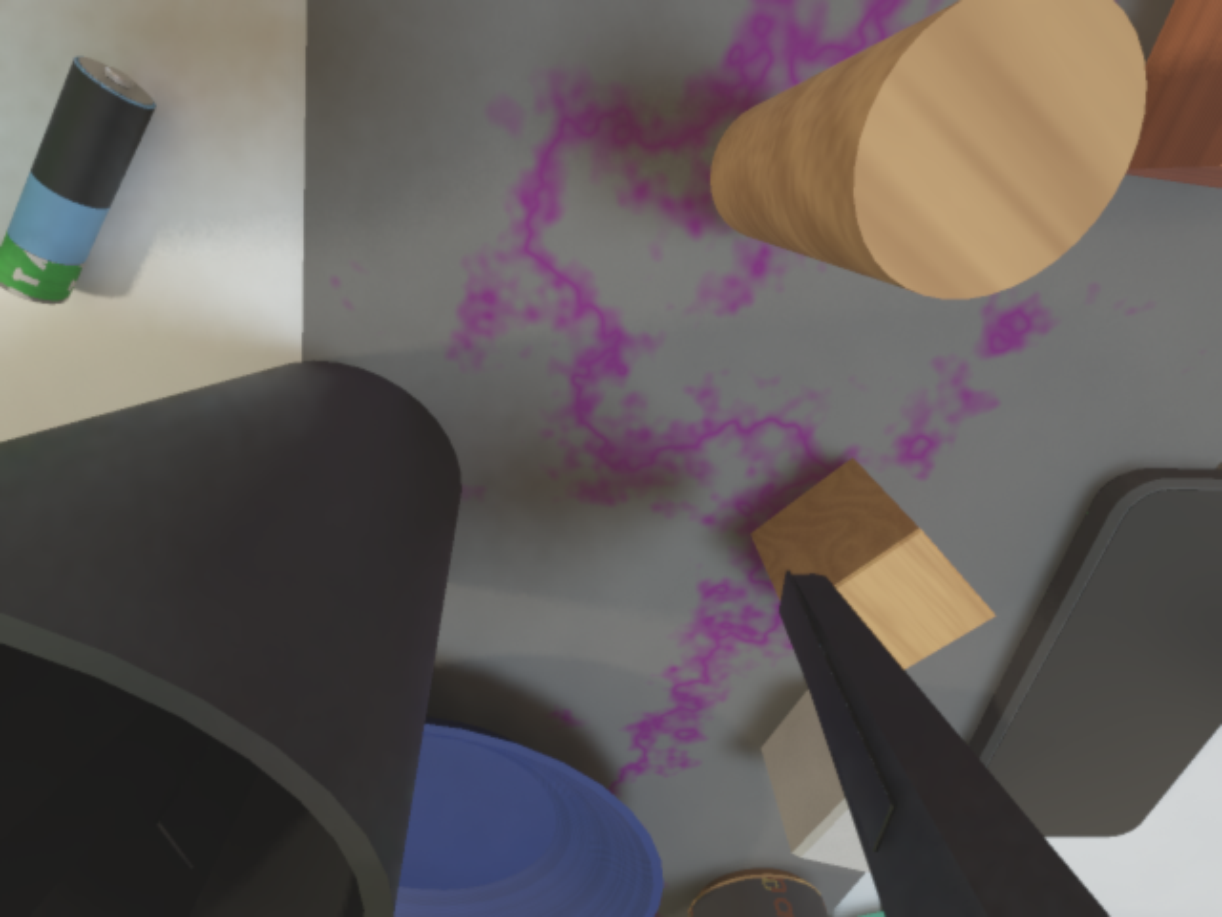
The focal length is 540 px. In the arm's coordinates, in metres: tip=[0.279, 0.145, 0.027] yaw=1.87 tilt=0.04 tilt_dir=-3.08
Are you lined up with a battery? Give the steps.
Battery: pixel (73, 180)
Spot straight below the gripper: (566, 492)
Error right in the image ≈ -0.080 m
Error up in the image ≈ 0.067 m
Image right, in the arm's axes = (cos(yaw), sin(yaw)) = (cos(1.87), sin(1.87)) = (-0.295, 0.956)
Image up, in the arm's axes = (-sin(yaw), cos(yaw)) = (-0.956, -0.295)
Move = error right × image right + error up × image up = -0.080 × (-0.295, 0.956) + 0.067 × (-0.956, -0.295) = (-0.040, -0.096) m
Goal = tip + move = (0.279, 0.145) + (-0.040, -0.096) = (0.239, 0.049) m
Distance to move = √((-0.040)² + (-0.096)²) = 0.104 m
Lined up (within 0.02 m)? 0.104 ≥ 0.02, so no
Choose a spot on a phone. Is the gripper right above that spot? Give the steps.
Phone: pixel (1116, 660)
Spot straight below the gripper: (566, 492)
Error right in the image ≈ 0.147 m
Error up in the image ≈ -0.053 m
Image right, in the arm's axes = (cos(yaw), sin(yaw)) = (cos(1.87), sin(1.87)) = (-0.295, 0.956)
Image up, in the arm's axes = (-sin(yaw), cos(yaw)) = (-0.956, -0.295)
Move = error right × image right + error up × image up = 0.147 × (-0.295, 0.956) + (-0.053) × (-0.956, -0.295) = (0.007, 0.156) m
Goal = tip + move = (0.279, 0.145) + (0.007, 0.156) = (0.286, 0.301) m
Distance to move = √(0.007² + 0.156²) = 0.156 m
Lined up (within 0.02 m)? 0.156 ≥ 0.02, so no
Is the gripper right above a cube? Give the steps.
Cube: pixel (873, 562)
Spot straight below the gripper: (566, 492)
Error right in the image ≈ 0.060 m
Error up in the image ≈ 0.000 m
Image right, in the arm's axes = (cos(yaw), sin(yaw)) = (cos(1.87), sin(1.87)) = (-0.295, 0.956)
Image up, in the arm's axes = (-sin(yaw), cos(yaw)) = (-0.956, -0.295)
Move = error right × image right + error up × image up = 0.060 × (-0.295, 0.956) + 0.000 × (-0.956, -0.295) = (-0.018, 0.057) m
Goal = tip + move = (0.279, 0.145) + (-0.018, 0.057) = (0.261, 0.202) m
Distance to move = √((-0.018)² + 0.057²) = 0.060 m
Lined up (within 0.02 m)? 0.060 ≥ 0.02, so no
